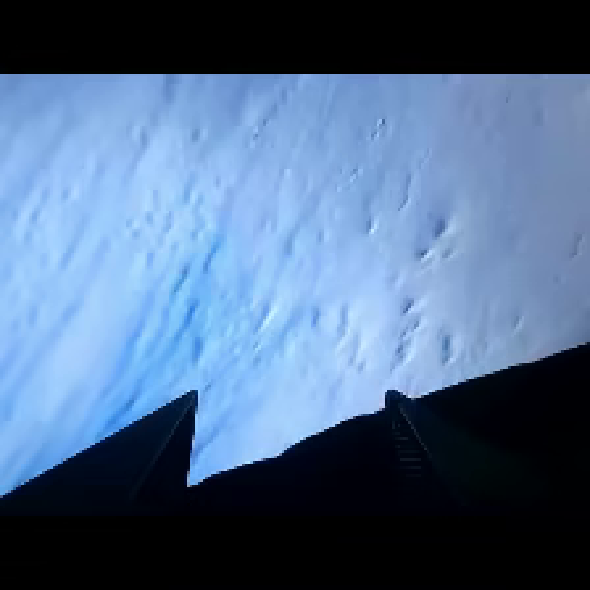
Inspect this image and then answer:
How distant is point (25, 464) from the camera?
279mm

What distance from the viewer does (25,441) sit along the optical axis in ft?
0.917

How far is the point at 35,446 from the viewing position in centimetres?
28.0
